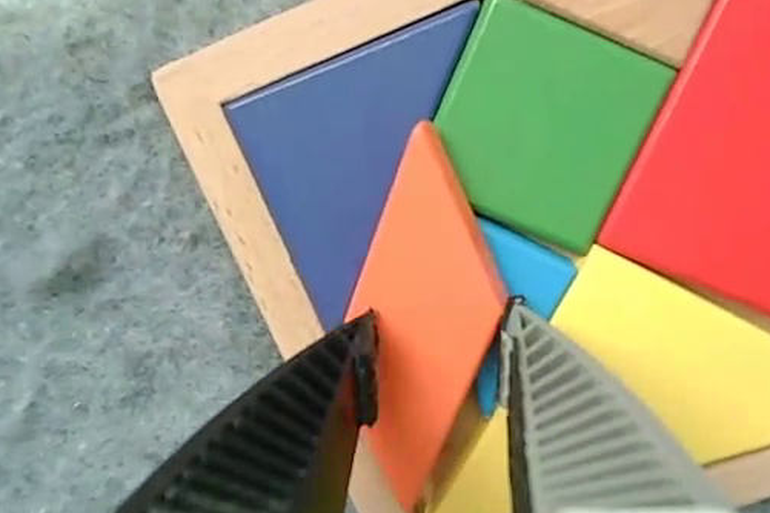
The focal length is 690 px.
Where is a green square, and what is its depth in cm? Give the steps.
Pixel: (550, 105)
Endpoints: (501, 220), (583, 28)
Size in pixels = √((583 − 501)² + (220 − 28)²) = 209 px
Physical size ≈ 3.4 cm
Distance from the camera = focal length × physical size ÷ size in pixels = 690 × 3.4 ÷ 209 = 11.2 cm
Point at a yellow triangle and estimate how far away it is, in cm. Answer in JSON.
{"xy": [732, 389], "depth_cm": 12.7}
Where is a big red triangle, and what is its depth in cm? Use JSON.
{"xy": [749, 201], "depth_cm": 11.9}
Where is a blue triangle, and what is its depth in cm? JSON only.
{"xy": [321, 135], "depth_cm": 11.9}
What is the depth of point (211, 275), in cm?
13.4
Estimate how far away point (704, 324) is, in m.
0.124
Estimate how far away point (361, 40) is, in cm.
11.6
